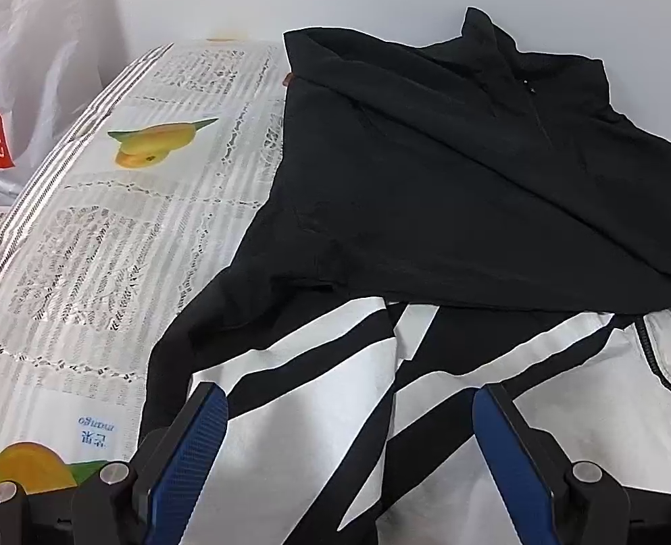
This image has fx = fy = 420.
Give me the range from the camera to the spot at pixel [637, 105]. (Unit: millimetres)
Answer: 425 mm.
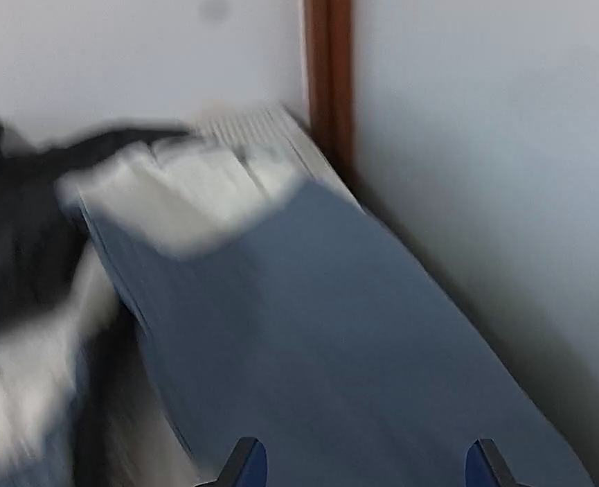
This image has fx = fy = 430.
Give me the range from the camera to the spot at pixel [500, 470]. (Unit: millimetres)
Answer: 79 mm.
